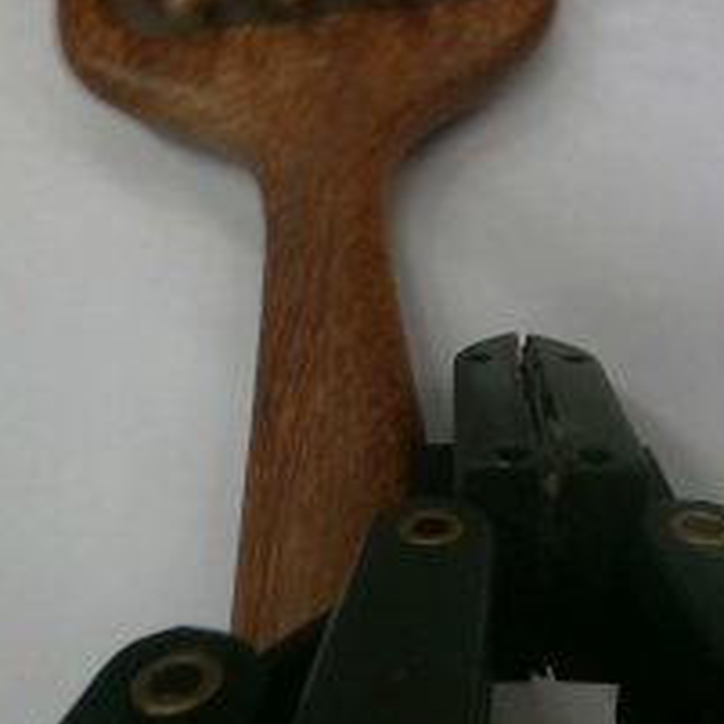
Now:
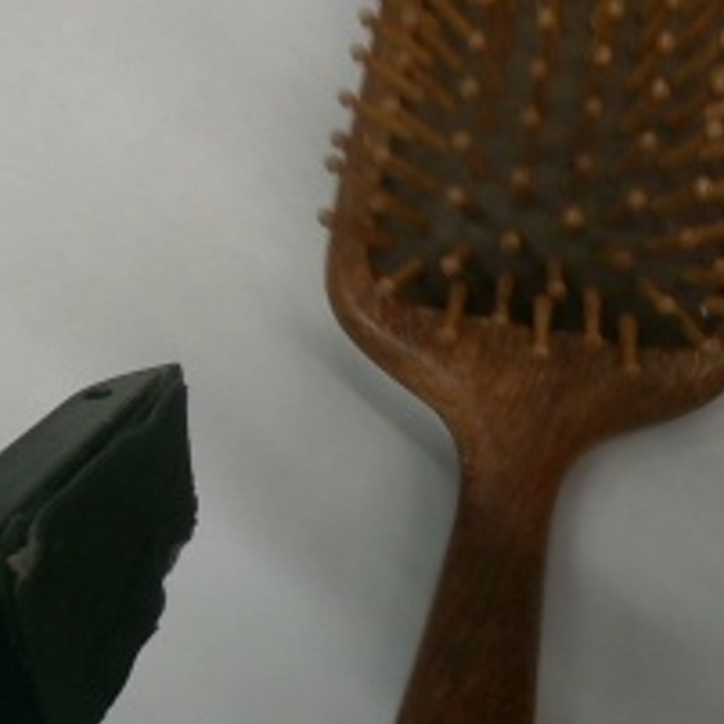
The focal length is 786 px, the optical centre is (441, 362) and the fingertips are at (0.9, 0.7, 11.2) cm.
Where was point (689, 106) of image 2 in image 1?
out of view
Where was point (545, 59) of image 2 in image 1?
out of view
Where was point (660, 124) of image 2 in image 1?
out of view
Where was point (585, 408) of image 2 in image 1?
[381, 78]
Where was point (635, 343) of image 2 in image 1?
[419, 3]
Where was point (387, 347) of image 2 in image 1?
[136, 89]
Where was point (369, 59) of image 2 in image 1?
out of view
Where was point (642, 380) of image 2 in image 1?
[440, 34]
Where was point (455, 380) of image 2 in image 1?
[225, 93]
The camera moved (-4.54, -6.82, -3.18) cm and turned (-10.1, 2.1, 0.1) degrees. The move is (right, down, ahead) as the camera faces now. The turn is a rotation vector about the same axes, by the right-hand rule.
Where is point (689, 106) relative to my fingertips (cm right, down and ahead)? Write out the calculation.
Match in image 1: out of view, so can't triangulate
Estimated depth ≈ 13.5 cm
Right of the camera = (x − centre x) × depth ÷ focal length = (689 − 441) × 13.5 ÷ 786 = 4.3 cm
Down from the camera = (y − centre y) × depth ÷ focal length = (106 − 362) × 13.5 ÷ 786 = -4.4 cm
Offset = (right, down, depth) − fingertips = (4.3, -4.4, 13.5) − (0.9, 0.7, 11.2) = (3.4, -5.1, 2.3) cm
Between the fingers? no
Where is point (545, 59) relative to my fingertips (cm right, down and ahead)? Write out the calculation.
Match in image 1: out of view, so can't triangulate
Estimated depth ≈ 13.4 cm
Right of the camera = (x − centre x) × depth ÷ focal length = (545 − 441) × 13.4 ÷ 786 = 1.8 cm
Down from the camera = (y − centre y) × depth ÷ focal length = (59 − 362) × 13.4 ÷ 786 = -5.2 cm
Offset = (right, down, depth) − fingertips = (1.8, -5.2, 13.4) − (0.9, 0.7, 11.2) = (0.9, -5.9, 2.2) cm
Between the fingers? no
